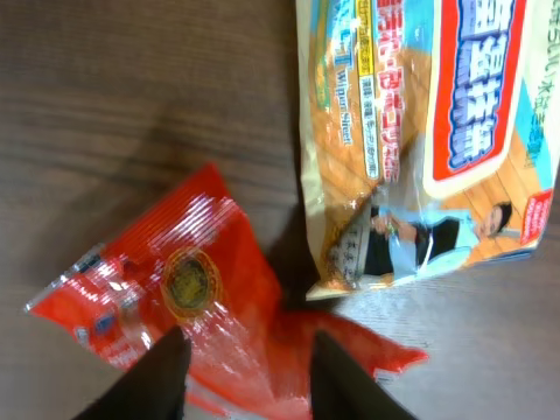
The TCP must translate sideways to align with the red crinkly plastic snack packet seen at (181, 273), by 1.0 in left.
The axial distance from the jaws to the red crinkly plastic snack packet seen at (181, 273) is 2.1 in.
